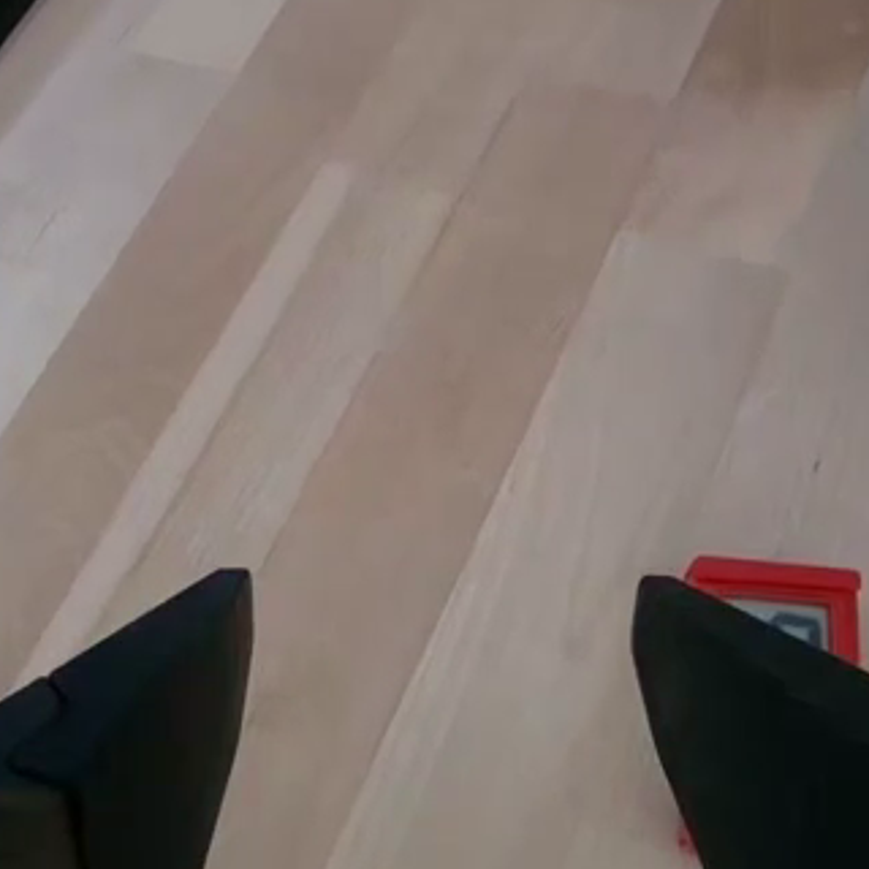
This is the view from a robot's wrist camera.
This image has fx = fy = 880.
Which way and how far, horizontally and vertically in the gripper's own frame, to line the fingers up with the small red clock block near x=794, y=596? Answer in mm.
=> It's 85 mm to the right and 39 mm down.
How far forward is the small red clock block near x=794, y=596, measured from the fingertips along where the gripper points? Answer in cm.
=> 7.4 cm.
